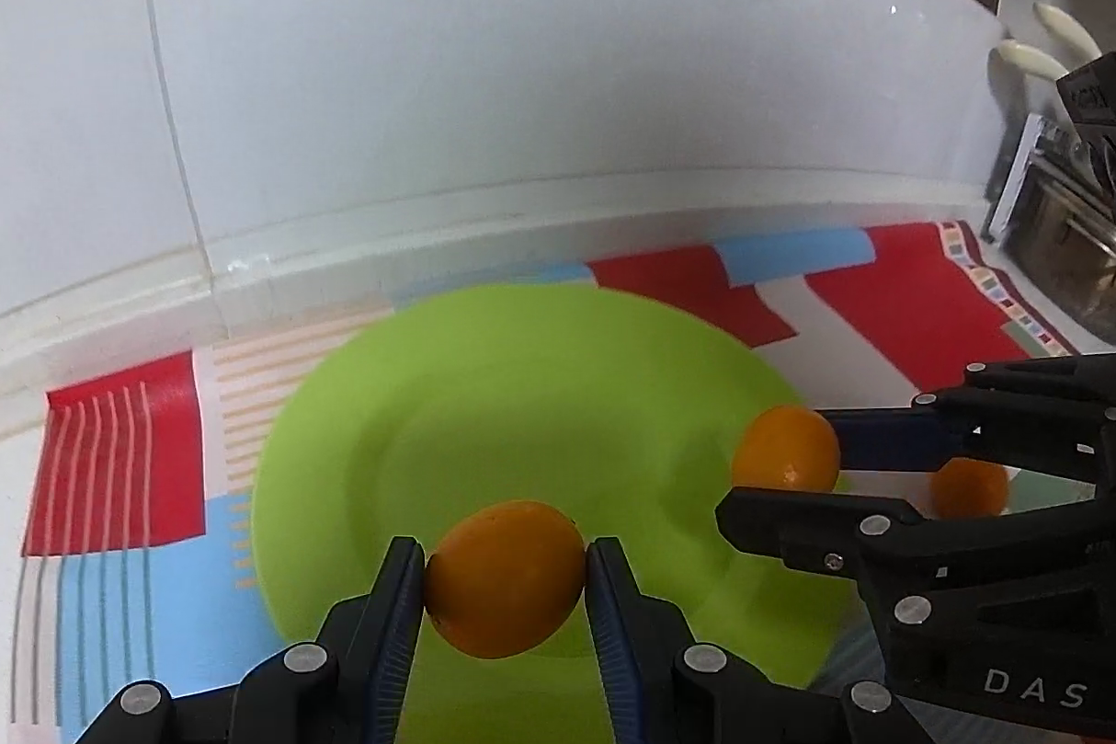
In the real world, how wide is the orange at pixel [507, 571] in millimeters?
around 35mm
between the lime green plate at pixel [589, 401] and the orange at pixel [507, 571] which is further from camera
the lime green plate
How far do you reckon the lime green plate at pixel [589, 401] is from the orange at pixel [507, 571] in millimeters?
around 139mm
